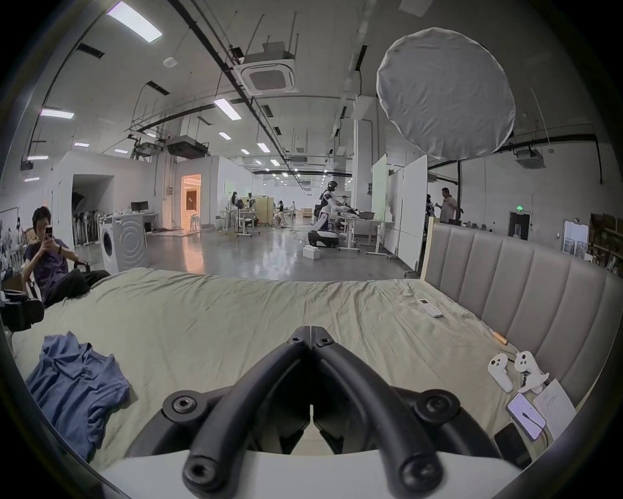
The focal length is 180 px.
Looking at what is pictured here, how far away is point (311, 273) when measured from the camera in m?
2.581

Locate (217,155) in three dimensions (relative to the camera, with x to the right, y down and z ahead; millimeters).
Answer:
(-3728, -3703, 6049)

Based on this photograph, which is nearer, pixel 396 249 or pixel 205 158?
pixel 396 249

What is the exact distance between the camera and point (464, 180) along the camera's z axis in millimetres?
6043

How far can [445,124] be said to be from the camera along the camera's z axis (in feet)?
2.348

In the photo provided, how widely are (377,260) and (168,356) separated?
338.9 centimetres

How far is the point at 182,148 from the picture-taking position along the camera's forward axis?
16.231ft

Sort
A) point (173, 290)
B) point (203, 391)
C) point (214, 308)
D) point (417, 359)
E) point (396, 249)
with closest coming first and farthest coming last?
1. point (203, 391)
2. point (417, 359)
3. point (214, 308)
4. point (173, 290)
5. point (396, 249)

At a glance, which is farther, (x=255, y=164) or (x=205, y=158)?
(x=255, y=164)

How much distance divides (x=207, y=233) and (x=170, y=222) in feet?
7.509

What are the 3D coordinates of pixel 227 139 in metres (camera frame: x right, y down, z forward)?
(-3.476, -4.566, 6.253)

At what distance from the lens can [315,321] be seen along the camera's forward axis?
0.612m

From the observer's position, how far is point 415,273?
8.213ft

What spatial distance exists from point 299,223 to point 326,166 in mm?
2725

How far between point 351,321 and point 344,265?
237.5cm

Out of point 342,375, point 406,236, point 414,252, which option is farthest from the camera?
point 406,236

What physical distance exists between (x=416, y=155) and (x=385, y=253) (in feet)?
16.271

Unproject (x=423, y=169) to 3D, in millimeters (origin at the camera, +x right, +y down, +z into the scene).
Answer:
(1630, -1175, 2204)

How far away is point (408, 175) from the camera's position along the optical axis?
2808 millimetres

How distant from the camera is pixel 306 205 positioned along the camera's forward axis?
24.124 ft

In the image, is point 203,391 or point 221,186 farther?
point 221,186

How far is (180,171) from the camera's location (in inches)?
230.57

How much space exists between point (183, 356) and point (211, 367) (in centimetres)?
9.5
